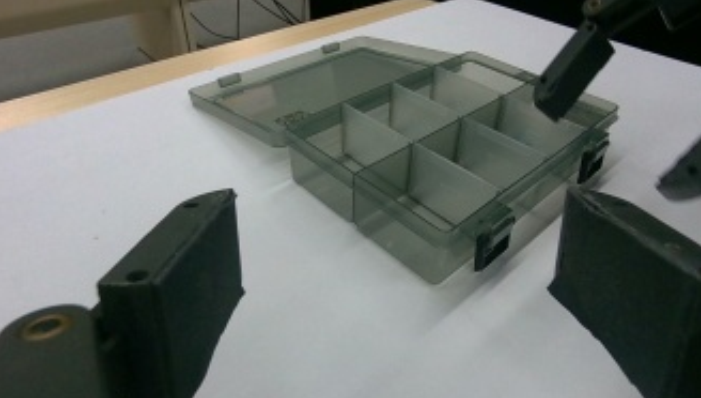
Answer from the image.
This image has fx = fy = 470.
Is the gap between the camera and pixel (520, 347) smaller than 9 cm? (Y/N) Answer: N
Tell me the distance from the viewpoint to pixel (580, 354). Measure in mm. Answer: 217 mm
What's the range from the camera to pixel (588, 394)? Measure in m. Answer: 0.201 m
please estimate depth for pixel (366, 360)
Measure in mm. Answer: 213 mm
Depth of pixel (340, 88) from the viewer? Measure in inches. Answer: 16.5 in
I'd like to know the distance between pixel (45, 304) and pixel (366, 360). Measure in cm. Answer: 15.9 cm
